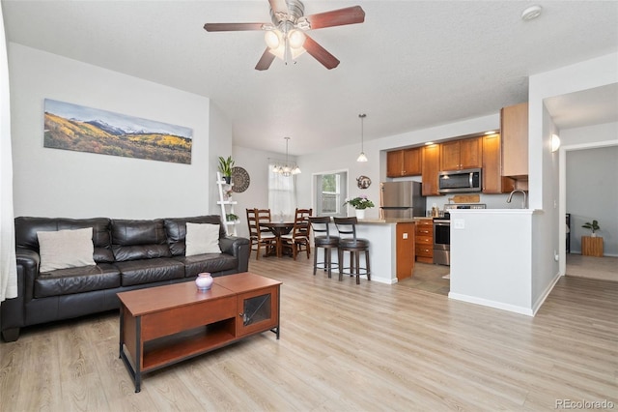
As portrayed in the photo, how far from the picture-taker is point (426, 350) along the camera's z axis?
2105 mm

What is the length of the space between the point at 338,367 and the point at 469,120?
4872 millimetres

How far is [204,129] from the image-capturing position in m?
4.29

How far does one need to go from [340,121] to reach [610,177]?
265 inches

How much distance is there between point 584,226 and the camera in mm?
6770

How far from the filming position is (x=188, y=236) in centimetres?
355

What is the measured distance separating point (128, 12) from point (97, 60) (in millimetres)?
1222

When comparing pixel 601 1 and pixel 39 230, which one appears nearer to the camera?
pixel 601 1

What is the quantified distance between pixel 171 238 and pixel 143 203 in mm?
654

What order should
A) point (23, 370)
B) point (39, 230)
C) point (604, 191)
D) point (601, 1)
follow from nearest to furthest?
point (23, 370) → point (601, 1) → point (39, 230) → point (604, 191)

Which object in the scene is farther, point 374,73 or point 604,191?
point 604,191

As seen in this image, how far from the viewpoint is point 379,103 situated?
14.2 feet

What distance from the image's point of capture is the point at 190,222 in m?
3.71

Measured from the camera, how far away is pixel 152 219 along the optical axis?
381 centimetres

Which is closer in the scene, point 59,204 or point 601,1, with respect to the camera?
point 601,1

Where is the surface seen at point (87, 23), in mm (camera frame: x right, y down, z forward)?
(-2009, -1650, 2551)

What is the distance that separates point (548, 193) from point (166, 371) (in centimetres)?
467

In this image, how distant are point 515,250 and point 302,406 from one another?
2.71m

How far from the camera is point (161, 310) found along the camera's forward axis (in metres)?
1.71

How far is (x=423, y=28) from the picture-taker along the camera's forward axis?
251cm

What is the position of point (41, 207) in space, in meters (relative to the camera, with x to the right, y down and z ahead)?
(-2.91, 0.02, 3.05)

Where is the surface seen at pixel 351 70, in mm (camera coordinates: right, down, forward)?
(491, -1587, 3291)

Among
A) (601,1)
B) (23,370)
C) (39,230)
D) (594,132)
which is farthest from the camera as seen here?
(594,132)
